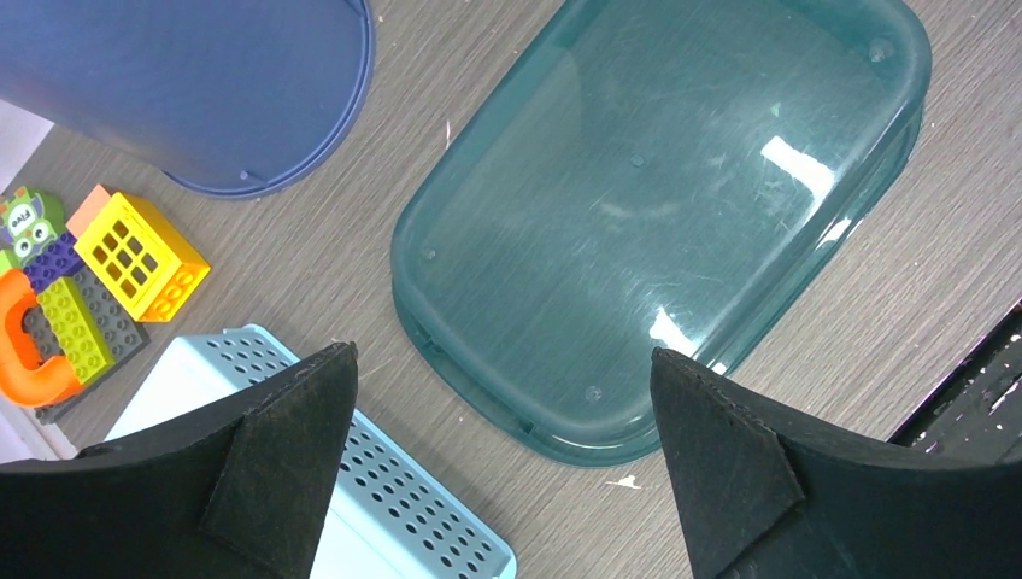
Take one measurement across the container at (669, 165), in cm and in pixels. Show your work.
Physical span ≈ 25.5 cm
Edge pixels: (517, 61), (796, 297)
Apparent span = sqrt((796 - 517)^2 + (297 - 61)^2) = 365 px
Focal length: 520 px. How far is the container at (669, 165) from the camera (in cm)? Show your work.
Depth = focal length * physical span / apparent span = 520 * 25.5 / 365 = 36.3 cm
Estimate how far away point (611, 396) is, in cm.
34.6
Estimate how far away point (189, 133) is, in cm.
35.5
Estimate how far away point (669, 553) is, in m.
0.351
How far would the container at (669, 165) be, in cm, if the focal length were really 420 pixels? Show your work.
Depth = focal length * physical span / apparent span = 420 * 25.5 / 365 = 29.3 cm
